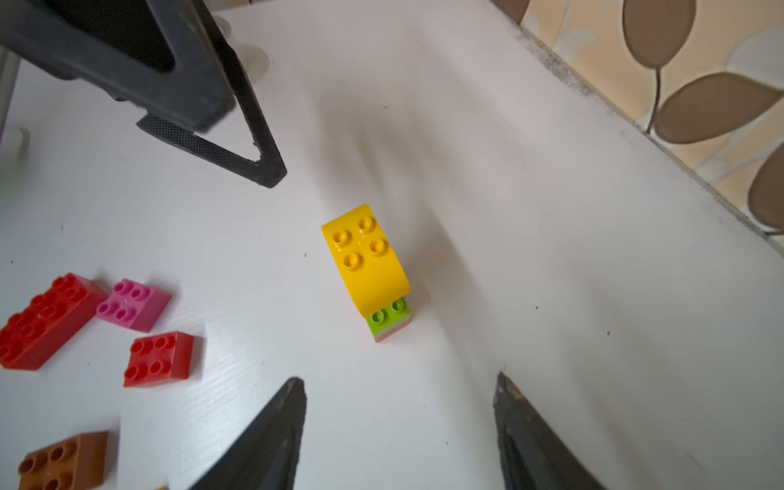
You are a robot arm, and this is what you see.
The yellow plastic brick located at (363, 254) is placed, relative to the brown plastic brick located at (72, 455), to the right in this shot.
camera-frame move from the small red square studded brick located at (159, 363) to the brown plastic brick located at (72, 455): 3.8 cm to the left, 4.7 cm down and 2.3 cm back
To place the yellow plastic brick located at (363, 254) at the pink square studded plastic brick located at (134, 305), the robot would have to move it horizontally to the left in the image.
